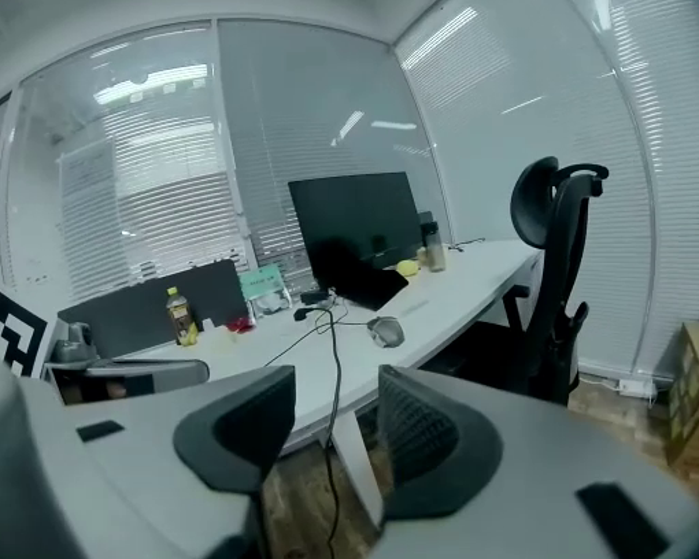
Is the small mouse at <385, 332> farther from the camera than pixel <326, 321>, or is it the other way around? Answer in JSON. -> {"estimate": "pixel <326, 321>"}
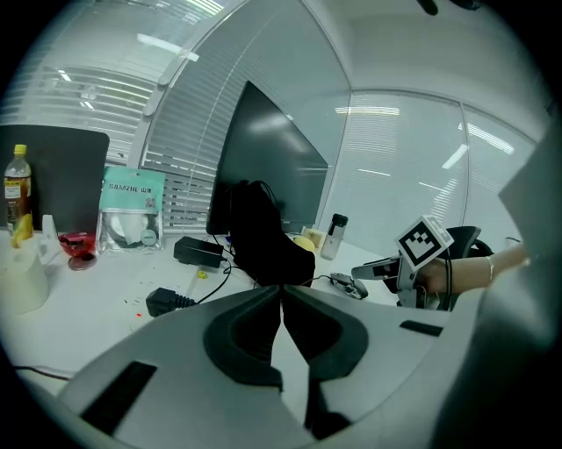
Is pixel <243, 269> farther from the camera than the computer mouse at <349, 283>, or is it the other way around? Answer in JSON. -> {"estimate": "computer mouse at <349, 283>"}
